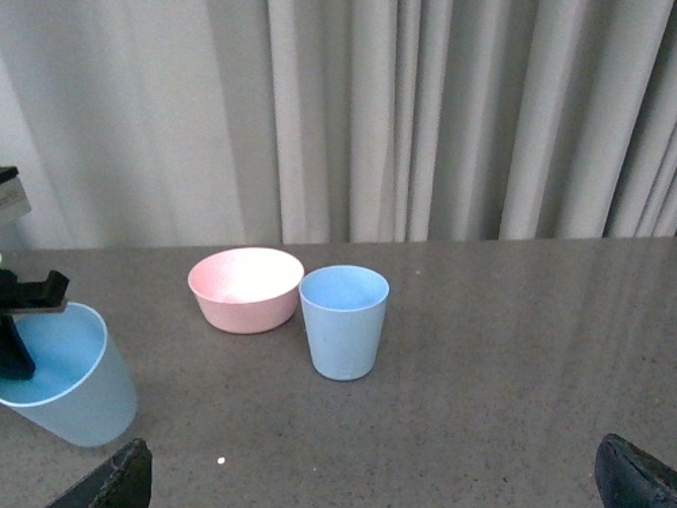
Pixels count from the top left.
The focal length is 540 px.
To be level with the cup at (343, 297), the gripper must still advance 37.3cm.
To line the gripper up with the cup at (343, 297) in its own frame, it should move 0.6cm right and 15.5cm down.
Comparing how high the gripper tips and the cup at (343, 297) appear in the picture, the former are lower.
